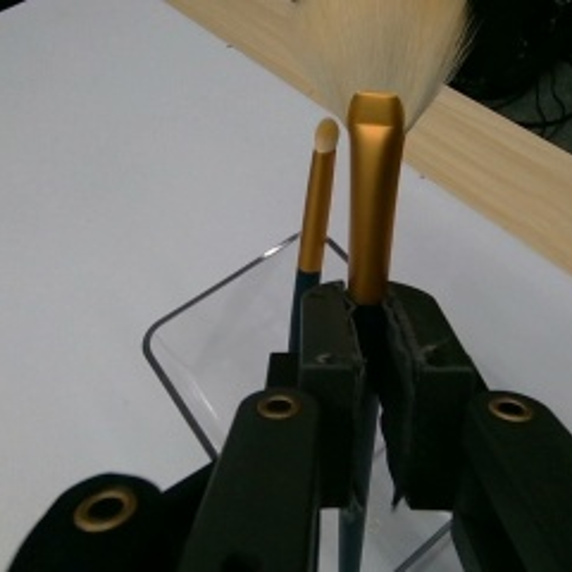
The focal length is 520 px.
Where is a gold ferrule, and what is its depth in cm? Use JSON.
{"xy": [372, 113], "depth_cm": 8.6}
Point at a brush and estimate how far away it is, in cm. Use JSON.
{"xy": [325, 141], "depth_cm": 13.6}
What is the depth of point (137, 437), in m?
0.229
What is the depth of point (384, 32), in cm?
8.6
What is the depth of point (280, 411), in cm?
7.2
